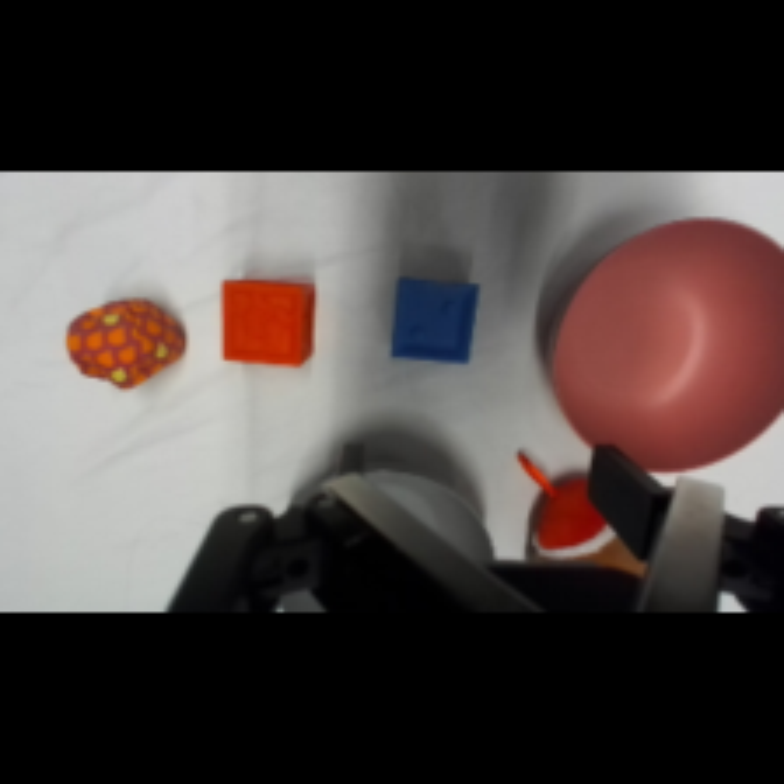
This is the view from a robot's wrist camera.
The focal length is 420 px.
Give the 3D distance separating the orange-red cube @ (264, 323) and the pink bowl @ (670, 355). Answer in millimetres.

about 324 mm

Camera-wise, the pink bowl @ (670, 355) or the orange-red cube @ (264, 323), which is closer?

the orange-red cube

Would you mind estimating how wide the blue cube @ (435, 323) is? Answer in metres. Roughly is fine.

about 0.05 m

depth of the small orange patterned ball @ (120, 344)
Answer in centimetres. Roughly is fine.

about 30 cm

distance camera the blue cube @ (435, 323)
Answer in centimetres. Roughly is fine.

about 30 cm

